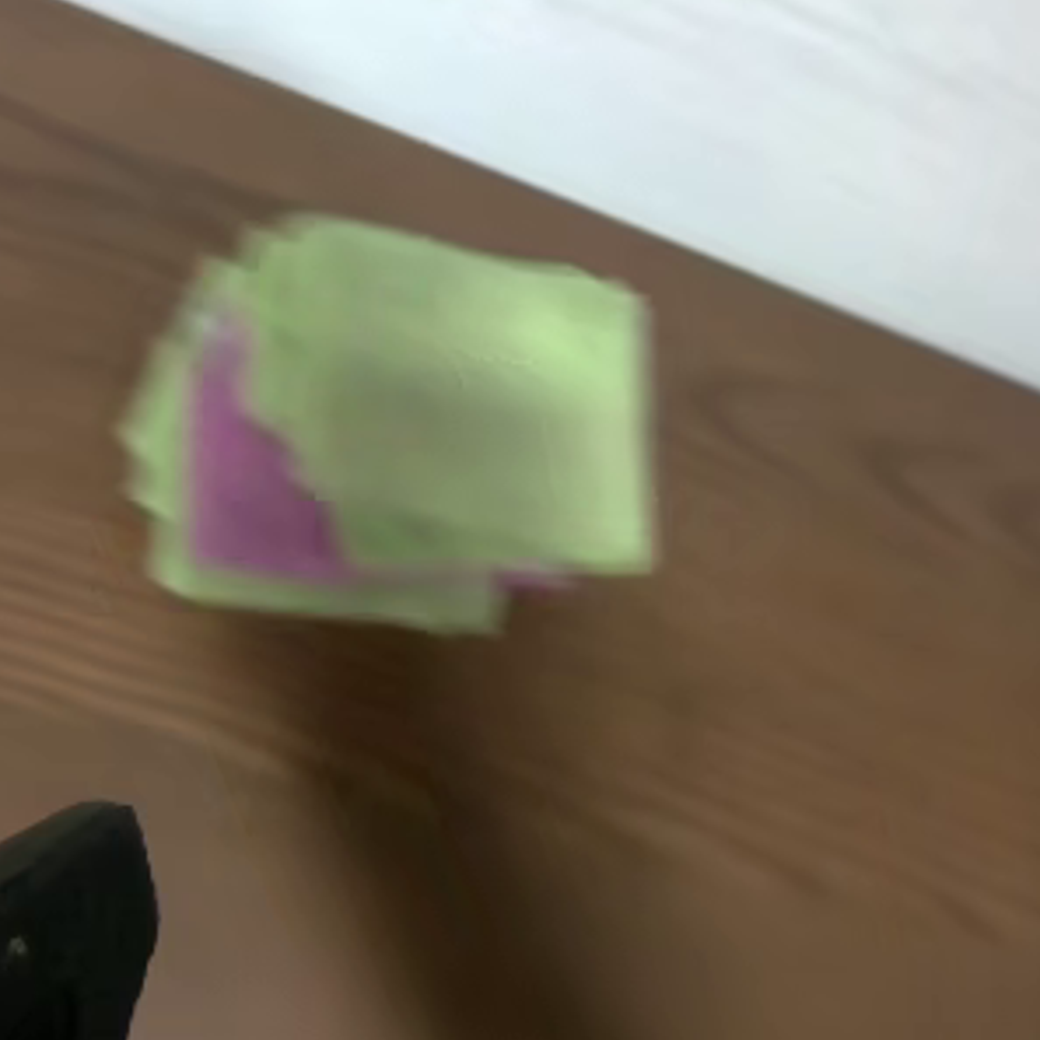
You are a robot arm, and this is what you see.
Q1. I'd like to know the width of the green cloth at (446, 376). Roughly is fine.
A1. 16 cm

Q2. How far off is the green cloth at (446, 376) from whoever took this picture? Roughly is fine.
A2. 43 cm

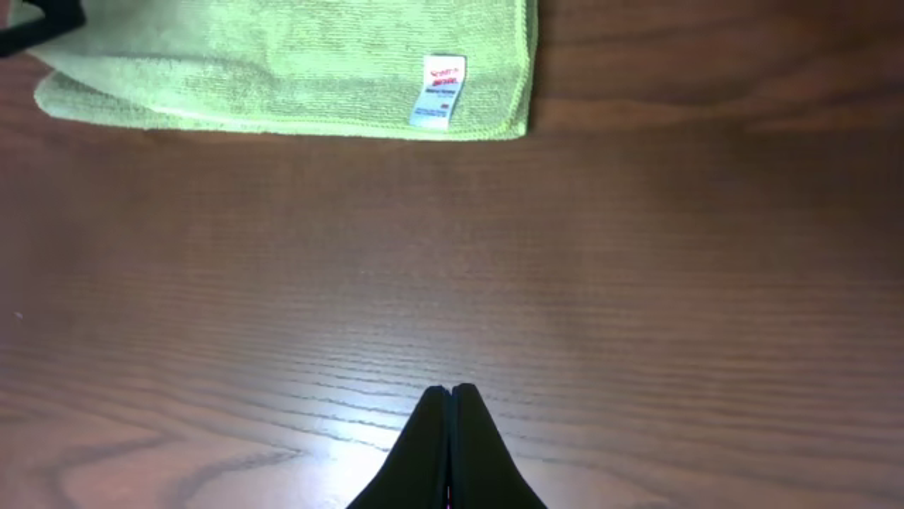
Q3. How far off is the white tag from whoever took this picture? Roughly is fine.
A3. 23 cm

